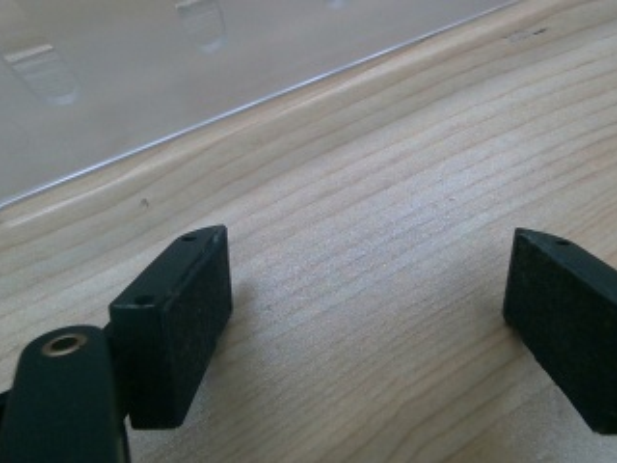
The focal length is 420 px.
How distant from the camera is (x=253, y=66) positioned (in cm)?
13.1

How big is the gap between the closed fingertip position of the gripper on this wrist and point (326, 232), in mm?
14

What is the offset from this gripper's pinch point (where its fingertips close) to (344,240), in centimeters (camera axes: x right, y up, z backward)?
(-0.5, 0.5, -0.6)

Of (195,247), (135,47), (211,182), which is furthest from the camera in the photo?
(211,182)

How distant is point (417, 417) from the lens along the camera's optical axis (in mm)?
95

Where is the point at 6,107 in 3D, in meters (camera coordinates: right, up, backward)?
(-0.075, 0.031, -0.107)

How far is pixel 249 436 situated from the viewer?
0.096 metres

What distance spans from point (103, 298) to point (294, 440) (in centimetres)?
6.3

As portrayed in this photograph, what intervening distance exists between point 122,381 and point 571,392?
7.6cm

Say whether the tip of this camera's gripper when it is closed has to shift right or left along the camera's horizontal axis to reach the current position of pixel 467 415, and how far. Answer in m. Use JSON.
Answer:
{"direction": "right", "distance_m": 0.022}

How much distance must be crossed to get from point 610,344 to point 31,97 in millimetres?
135

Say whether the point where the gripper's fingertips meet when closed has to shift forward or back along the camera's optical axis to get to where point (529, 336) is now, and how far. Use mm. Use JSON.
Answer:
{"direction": "back", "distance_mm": 30}

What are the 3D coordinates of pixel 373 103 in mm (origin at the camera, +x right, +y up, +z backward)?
(22, 44, -143)

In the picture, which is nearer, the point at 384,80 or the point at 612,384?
the point at 612,384

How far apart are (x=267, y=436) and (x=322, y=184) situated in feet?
0.232

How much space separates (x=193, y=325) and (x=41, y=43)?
0.248 feet

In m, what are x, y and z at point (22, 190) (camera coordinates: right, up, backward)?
(-0.086, 0.012, -0.129)

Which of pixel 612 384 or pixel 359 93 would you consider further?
pixel 359 93

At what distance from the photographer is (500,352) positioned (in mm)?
101

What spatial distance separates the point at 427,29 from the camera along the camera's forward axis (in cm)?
15.1

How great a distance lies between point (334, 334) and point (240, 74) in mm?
84

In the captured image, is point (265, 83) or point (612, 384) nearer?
point (612, 384)

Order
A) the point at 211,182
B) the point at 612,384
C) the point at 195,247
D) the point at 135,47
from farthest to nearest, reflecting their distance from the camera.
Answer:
1. the point at 211,182
2. the point at 135,47
3. the point at 195,247
4. the point at 612,384

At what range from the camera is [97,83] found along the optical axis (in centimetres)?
11.3

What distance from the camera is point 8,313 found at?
11.4 cm

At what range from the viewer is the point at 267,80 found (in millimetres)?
138

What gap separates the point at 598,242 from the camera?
113 mm
